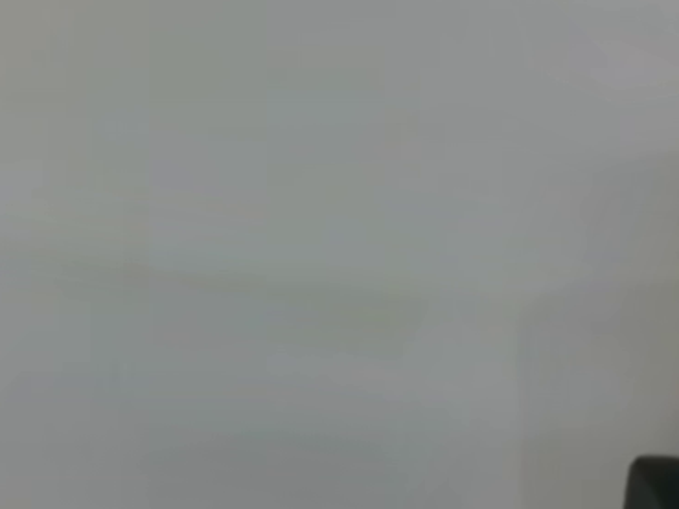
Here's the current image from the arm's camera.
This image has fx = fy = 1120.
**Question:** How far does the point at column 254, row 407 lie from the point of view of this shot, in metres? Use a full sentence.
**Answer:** The camera's distance to the point at column 254, row 407 comes out to 0.405 m.

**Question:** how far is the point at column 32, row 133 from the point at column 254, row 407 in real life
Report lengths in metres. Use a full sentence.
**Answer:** The point at column 32, row 133 lies at a distance from the point at column 254, row 407 of about 0.161 m.

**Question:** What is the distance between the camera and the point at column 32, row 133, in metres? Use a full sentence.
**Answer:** Relative to the camera, the point at column 32, row 133 sits at a depth of 0.474 m.

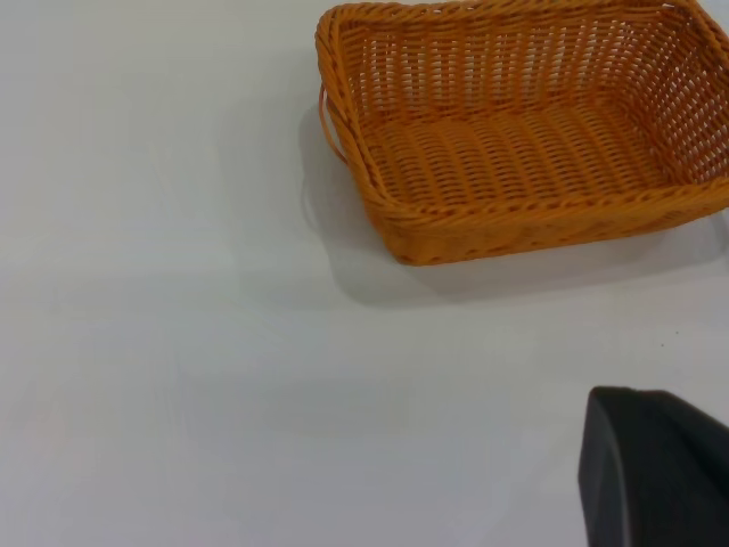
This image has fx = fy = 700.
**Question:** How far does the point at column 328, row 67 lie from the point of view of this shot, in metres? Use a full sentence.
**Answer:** The camera's distance to the point at column 328, row 67 comes out to 0.463 m.

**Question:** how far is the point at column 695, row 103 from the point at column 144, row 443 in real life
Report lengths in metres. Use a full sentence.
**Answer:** The point at column 695, row 103 lies at a distance from the point at column 144, row 443 of about 0.454 m.

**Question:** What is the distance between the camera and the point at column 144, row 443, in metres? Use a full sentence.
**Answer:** Relative to the camera, the point at column 144, row 443 sits at a depth of 0.414 m.

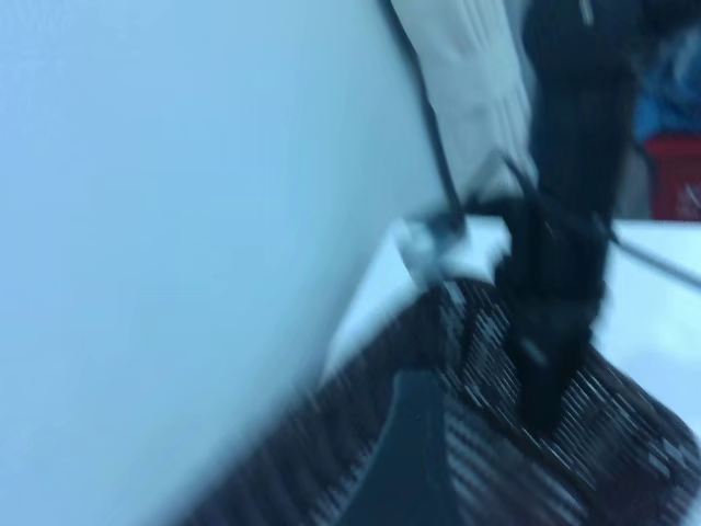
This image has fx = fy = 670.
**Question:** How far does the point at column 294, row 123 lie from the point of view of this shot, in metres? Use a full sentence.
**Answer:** The camera's distance to the point at column 294, row 123 comes out to 0.943 m.

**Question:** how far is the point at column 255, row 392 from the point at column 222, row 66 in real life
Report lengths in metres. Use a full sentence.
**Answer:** The point at column 255, row 392 lies at a distance from the point at column 222, row 66 of about 0.412 m.

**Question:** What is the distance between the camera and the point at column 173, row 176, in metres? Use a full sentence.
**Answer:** Relative to the camera, the point at column 173, row 176 sits at a depth of 0.733 m.

